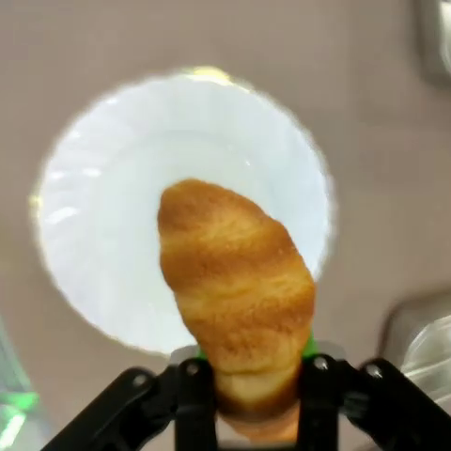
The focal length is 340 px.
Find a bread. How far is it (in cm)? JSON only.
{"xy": [237, 276], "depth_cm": 9.8}
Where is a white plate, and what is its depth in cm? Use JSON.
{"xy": [158, 132], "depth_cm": 21.9}
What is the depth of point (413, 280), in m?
0.307
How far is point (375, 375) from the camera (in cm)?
9.3
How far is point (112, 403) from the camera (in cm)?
8.2
